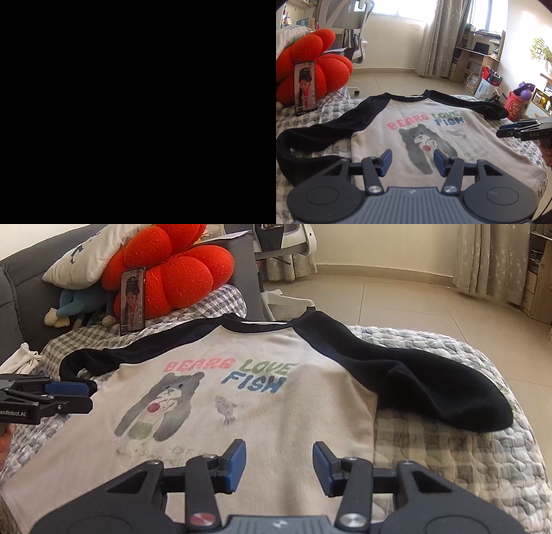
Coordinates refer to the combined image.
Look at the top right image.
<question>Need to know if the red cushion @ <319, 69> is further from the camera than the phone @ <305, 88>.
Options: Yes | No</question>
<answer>Yes</answer>
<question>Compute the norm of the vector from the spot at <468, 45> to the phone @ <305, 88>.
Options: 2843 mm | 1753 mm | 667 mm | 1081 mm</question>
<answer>2843 mm</answer>
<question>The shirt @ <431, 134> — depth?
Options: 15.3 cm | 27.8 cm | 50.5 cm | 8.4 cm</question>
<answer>27.8 cm</answer>
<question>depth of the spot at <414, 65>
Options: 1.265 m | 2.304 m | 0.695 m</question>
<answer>2.304 m</answer>
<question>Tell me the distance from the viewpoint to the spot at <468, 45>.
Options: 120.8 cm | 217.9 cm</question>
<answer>217.9 cm</answer>
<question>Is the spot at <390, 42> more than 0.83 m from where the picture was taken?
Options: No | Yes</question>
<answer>Yes</answer>
